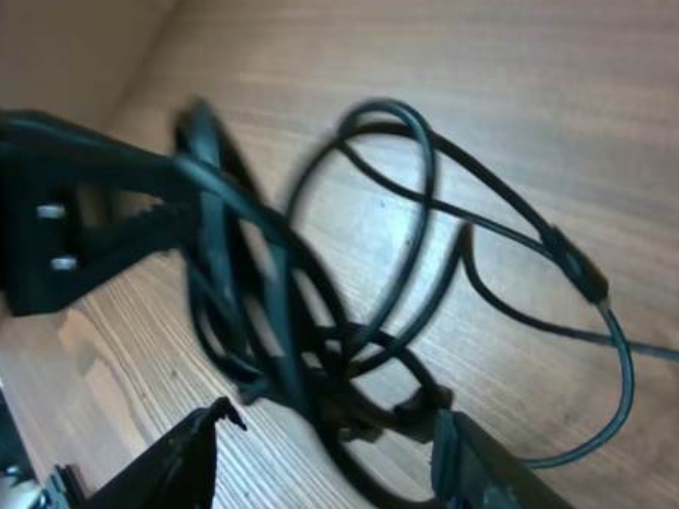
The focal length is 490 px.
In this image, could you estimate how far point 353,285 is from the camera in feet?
1.432

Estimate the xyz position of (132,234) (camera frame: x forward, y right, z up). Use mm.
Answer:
(189, -80, 8)

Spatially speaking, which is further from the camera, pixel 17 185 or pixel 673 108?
pixel 673 108

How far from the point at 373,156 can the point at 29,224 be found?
347 mm

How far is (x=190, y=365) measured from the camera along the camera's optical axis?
526mm

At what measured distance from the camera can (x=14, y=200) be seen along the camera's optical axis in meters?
0.158

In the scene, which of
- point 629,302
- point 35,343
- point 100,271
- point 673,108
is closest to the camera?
point 100,271

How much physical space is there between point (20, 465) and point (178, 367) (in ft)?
6.353

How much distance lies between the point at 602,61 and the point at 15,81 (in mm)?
792

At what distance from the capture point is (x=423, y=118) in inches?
17.68

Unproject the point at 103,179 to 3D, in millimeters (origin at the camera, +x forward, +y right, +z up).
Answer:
(172, -83, 27)

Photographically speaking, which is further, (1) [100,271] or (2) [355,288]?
(2) [355,288]

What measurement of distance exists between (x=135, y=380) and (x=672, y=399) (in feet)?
1.720

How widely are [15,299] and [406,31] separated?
0.449m

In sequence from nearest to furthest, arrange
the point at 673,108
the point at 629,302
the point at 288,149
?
the point at 629,302
the point at 673,108
the point at 288,149

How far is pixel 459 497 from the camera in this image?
0.271 feet

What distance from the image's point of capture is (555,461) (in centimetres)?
30.4

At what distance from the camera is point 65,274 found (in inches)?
6.97

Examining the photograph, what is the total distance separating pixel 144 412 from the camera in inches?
21.46

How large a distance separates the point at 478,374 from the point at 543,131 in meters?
0.193

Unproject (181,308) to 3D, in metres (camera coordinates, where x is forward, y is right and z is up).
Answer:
(0.567, -0.184, -0.062)

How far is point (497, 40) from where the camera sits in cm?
43.2

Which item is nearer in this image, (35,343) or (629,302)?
(629,302)
